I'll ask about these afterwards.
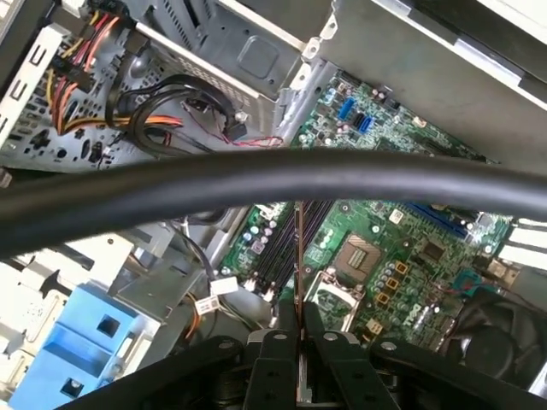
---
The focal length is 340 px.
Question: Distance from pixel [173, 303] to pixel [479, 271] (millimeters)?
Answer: 305 mm

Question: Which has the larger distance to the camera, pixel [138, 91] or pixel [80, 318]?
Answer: pixel [138, 91]

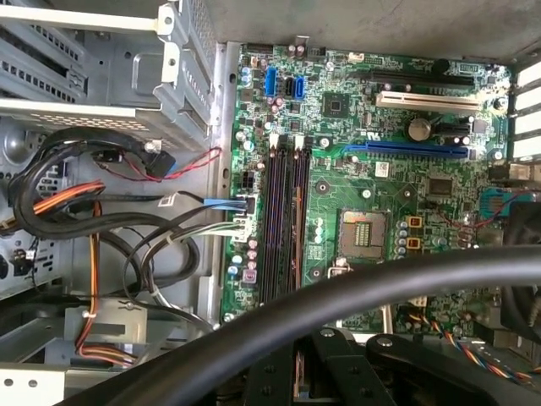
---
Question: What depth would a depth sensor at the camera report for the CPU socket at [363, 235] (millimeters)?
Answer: 293 mm

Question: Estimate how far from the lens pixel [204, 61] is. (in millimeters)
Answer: 238 mm

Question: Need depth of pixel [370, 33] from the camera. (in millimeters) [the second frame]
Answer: 263 mm

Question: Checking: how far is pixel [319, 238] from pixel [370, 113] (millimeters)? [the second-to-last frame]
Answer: 138 mm

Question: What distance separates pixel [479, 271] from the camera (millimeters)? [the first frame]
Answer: 346 mm

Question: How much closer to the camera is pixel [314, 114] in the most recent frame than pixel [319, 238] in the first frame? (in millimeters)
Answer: 60 mm

